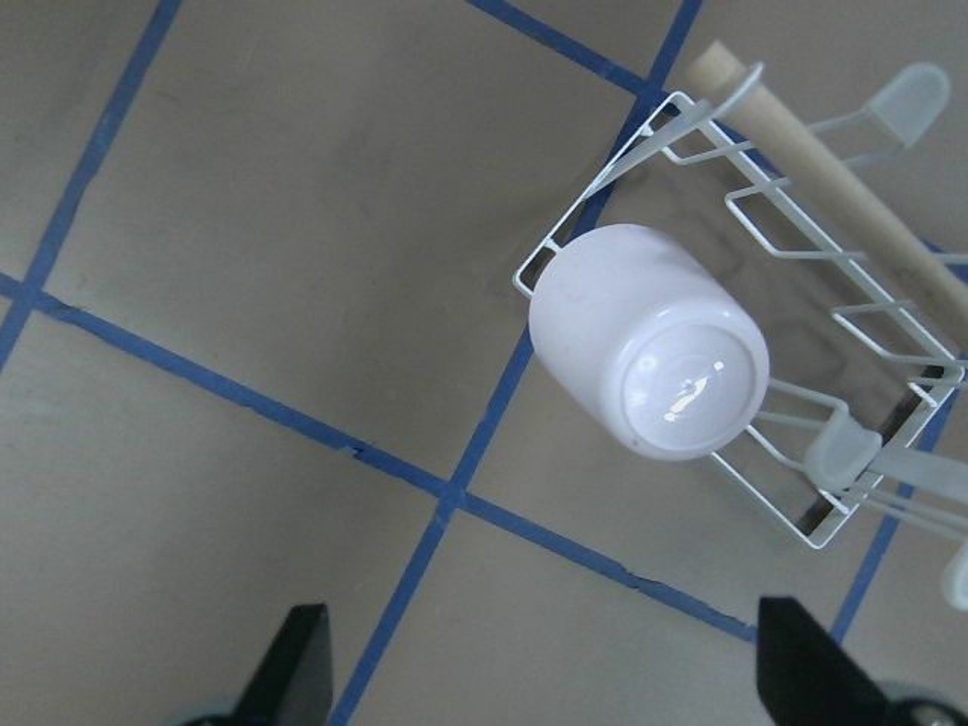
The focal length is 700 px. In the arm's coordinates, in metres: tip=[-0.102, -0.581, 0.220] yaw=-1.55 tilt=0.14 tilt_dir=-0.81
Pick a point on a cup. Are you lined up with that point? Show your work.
Cup: pixel (657, 351)
Spot straight below the gripper: (469, 474)
Error right in the image ~ 0.047 m
Error up in the image ~ 0.062 m
Image right, in the arm's axes = (cos(yaw), sin(yaw)) = (cos(-1.55), sin(-1.55)) = (0.021, -1.000)
Image up, in the arm's axes = (-sin(yaw), cos(yaw)) = (1.000, 0.021)
Move = error right * image right + error up * image up = 0.047 * (0.021, -1.000) + 0.062 * (1.000, 0.021) = (0.063, -0.046) m
Goal = tip + move = (-0.102, -0.581) + (0.063, -0.046) = (-0.039, -0.627) m
Length of the move = sqrt(0.063**2 + (-0.046)**2) = 0.078 m
Lined up (within 0.02 m)? 0.078 >= 0.02, so no
